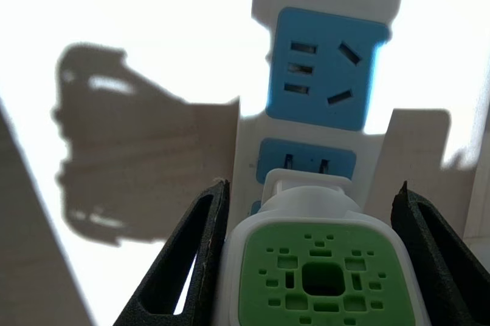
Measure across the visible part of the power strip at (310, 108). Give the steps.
Physical size ≈ 4.3 cm
Opposite edges: (241, 100), (367, 115)
Size in pixels = sqrt((367 - 241)^2 + (115 - 100)^2) = 127 px
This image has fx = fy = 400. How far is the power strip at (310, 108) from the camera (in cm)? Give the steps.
Distance from the camera = focal length * physical size / size in pixels = 400 * 4.3 / 127 = 13.5 cm
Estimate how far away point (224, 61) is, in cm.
15.2
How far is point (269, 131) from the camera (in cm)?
13.9
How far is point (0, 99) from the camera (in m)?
0.160
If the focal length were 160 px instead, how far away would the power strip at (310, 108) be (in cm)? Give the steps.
Distance from the camera = focal length * physical size / size in pixels = 160 * 4.3 / 127 = 5.4 cm
